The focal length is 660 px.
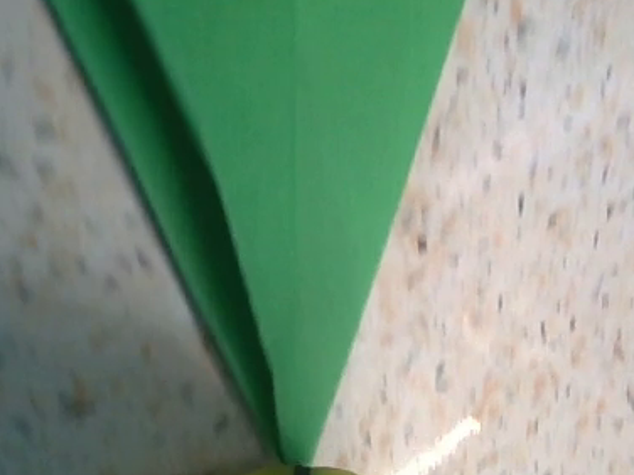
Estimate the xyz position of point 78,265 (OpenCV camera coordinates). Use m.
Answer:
(-0.027, 0.003, 0.073)

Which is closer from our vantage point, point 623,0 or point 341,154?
point 341,154

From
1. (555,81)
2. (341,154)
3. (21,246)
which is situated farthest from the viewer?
(555,81)

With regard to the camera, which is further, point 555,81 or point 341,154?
point 555,81

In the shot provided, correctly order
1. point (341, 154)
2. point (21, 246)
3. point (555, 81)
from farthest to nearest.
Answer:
point (555, 81) → point (341, 154) → point (21, 246)

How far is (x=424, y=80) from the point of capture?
95 millimetres

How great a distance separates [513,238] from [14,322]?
7.8cm

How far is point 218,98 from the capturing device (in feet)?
0.254

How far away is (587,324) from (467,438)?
34 millimetres

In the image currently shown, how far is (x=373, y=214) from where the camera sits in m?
0.095

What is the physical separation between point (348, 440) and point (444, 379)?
2.0cm

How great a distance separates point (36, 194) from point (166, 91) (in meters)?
0.018

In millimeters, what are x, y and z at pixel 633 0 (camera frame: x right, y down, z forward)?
(55, -41, 118)

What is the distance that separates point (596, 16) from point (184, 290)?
0.274ft

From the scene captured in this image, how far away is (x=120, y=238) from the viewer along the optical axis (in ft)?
0.246

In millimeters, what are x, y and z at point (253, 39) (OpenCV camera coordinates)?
(-8, -24, 79)

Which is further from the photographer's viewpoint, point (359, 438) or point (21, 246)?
point (359, 438)

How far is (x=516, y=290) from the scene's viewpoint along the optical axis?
114 mm

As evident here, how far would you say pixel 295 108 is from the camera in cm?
8.4

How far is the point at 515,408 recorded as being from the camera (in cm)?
12.0

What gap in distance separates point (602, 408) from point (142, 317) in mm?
102

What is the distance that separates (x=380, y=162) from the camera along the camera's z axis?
9.3 centimetres

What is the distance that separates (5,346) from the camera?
0.070 metres
